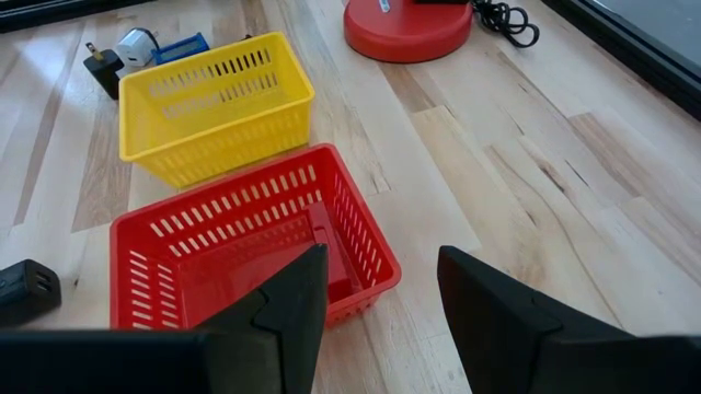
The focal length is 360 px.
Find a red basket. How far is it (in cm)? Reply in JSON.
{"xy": [252, 246], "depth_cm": 26.9}
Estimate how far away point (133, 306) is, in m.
0.202
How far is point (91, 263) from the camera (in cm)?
27.5
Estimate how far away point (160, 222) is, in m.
0.237
